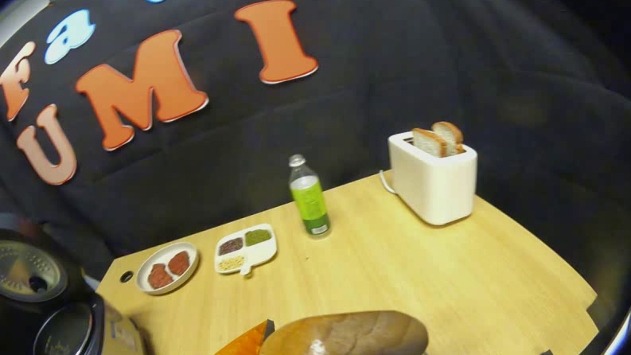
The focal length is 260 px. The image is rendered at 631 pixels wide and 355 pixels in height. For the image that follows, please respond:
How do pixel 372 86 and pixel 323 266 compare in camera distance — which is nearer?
pixel 323 266

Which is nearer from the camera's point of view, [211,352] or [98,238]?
[211,352]

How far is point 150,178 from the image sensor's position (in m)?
0.661

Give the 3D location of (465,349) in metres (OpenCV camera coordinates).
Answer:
(0.217, 0.246, 0.221)

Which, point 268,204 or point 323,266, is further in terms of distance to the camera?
point 268,204

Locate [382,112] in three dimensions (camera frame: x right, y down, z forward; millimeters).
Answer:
(212, -233, 758)

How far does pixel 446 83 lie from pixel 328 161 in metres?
0.540

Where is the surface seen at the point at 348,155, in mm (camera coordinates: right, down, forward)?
(103, -79, 790)

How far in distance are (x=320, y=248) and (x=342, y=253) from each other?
56 millimetres

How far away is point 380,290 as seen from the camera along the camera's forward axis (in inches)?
14.84

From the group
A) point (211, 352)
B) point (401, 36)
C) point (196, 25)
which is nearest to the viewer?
point (211, 352)

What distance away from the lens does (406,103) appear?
29.85 inches

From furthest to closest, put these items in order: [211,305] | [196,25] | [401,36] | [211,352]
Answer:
[401,36]
[196,25]
[211,305]
[211,352]

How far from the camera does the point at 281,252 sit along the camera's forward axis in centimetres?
54.3

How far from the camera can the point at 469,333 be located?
24.3cm

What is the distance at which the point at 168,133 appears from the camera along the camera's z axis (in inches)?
24.63

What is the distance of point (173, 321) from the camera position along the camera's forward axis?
387 millimetres

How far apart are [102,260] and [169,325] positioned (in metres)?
0.663

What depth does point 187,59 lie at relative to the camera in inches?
21.86

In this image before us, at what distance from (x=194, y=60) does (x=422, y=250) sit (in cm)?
74.4

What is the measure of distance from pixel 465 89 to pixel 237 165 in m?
0.804

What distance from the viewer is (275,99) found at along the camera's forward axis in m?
0.672

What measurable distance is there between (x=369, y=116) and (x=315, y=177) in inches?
13.89
